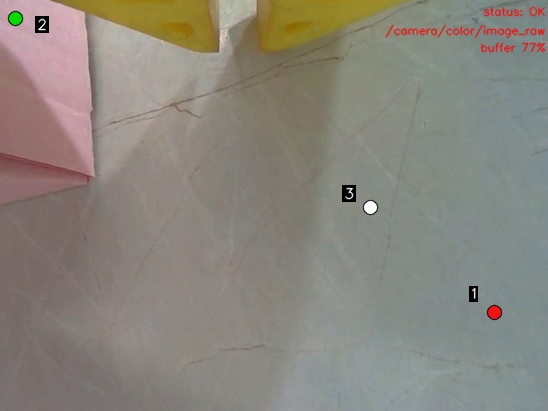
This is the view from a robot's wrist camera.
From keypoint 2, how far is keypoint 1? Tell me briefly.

Looks like 0.10 metres.

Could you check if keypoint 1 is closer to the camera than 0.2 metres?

yes

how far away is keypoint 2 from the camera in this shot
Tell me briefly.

Looks like 0.09 metres.

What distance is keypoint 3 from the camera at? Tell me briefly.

Roughly 0.08 metres from the viewpoint.

